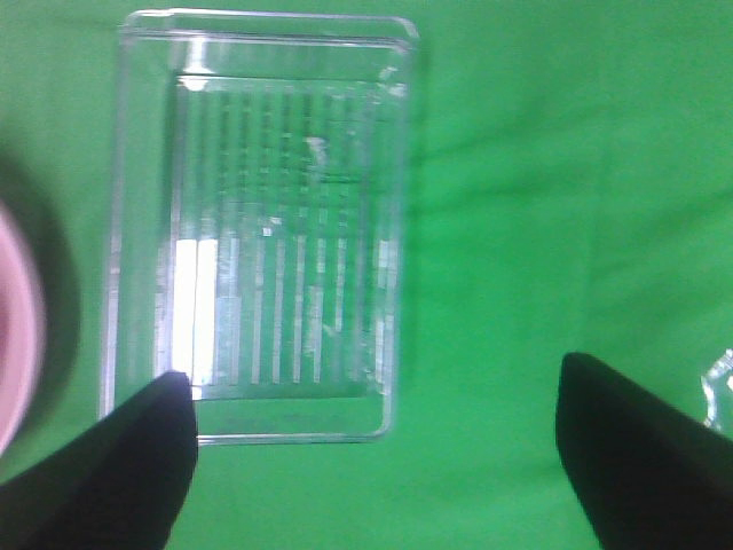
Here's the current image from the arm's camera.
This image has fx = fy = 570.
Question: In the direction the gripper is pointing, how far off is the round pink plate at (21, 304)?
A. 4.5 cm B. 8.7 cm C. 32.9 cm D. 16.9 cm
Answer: D.

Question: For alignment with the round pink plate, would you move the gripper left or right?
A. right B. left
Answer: B.

